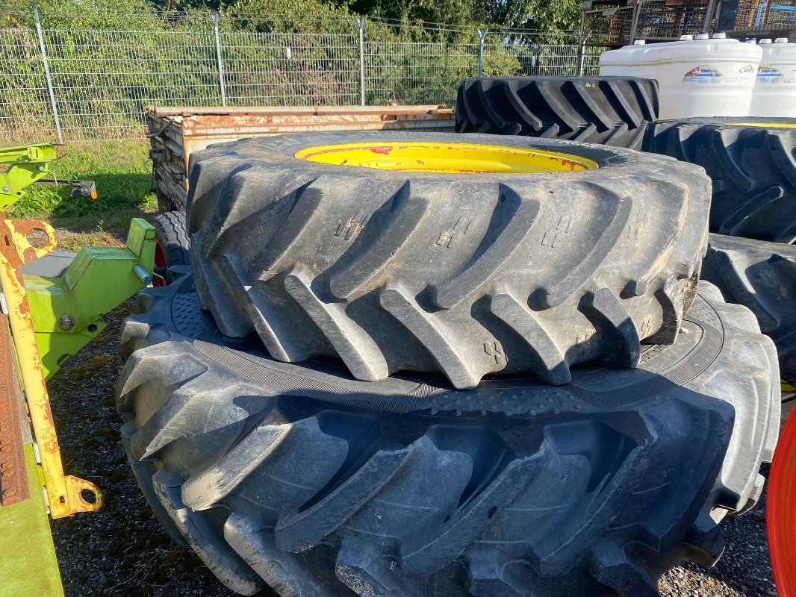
Q1. longest dimension the black rubber tire at (x=446, y=257)
[A] 2.78 meters [B] 0.68 meters [C] 1.38 meters
A1. C

Q2. How long is the white plastic container at (x=691, y=74) from one end to the other?
[A] 0.42 meters [B] 0.91 meters [C] 1.99 meters
A2. B

Q3. Compare the depth of the black rubber tire at (x=446, y=257) and the white plastic container at (x=691, y=74); which is closer to the camera?
[A] the white plastic container [B] the black rubber tire
A3. B

